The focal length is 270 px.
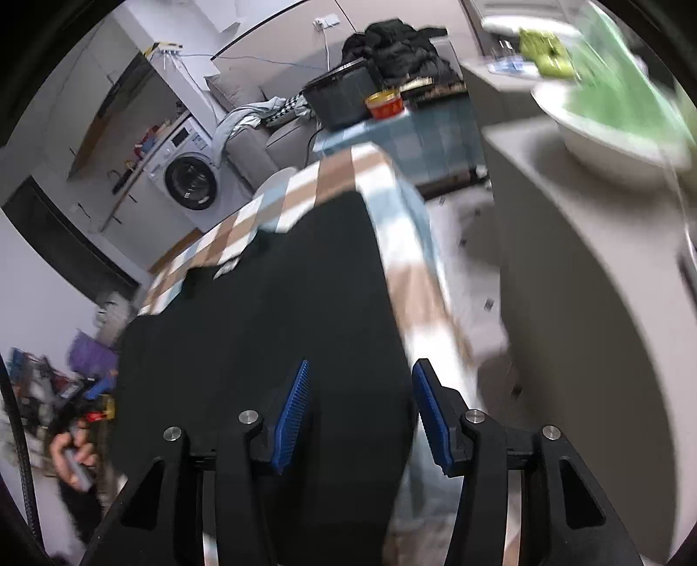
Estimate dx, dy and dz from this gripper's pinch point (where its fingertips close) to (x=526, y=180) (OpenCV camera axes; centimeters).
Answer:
(12.4, -12.7, 2.8)

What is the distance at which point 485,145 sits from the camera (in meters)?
0.203

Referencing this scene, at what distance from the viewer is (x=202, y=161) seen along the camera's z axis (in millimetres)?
1465

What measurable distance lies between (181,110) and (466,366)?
2.273 meters

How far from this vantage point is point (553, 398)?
10.01 inches

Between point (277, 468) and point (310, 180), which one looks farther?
point (310, 180)

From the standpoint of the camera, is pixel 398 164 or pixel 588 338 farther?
pixel 398 164

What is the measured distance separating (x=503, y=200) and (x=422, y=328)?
0.160m

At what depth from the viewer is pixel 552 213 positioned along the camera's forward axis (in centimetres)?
14.0

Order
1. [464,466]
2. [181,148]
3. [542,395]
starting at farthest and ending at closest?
[181,148], [542,395], [464,466]

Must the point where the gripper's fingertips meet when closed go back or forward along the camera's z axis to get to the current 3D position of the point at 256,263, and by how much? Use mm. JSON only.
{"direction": "forward", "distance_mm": 188}

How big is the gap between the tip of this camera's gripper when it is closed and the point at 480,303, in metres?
0.601

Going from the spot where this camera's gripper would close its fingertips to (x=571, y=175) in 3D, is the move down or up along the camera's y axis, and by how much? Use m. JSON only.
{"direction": "up", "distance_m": 0.130}

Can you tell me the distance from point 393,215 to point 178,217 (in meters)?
2.505

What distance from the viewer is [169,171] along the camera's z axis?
147.6 cm

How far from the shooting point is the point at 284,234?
0.316 meters

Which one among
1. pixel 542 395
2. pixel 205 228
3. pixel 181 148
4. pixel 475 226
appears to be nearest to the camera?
pixel 542 395

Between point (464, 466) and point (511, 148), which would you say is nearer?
point (464, 466)

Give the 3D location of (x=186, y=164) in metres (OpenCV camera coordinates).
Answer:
(-1.290, -1.014, 1.483)

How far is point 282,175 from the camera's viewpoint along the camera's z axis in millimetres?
1330

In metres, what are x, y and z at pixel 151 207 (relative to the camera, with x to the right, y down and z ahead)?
(-1.930, -0.868, 1.798)

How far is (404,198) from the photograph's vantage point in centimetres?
29.2

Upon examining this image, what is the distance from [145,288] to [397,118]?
3252mm

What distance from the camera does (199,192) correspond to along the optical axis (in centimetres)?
170.9

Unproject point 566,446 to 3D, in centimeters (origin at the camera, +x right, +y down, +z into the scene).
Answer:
(6.2, 4.4, 5.3)

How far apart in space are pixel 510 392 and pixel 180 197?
2.337 m

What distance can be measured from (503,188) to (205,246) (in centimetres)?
55.9
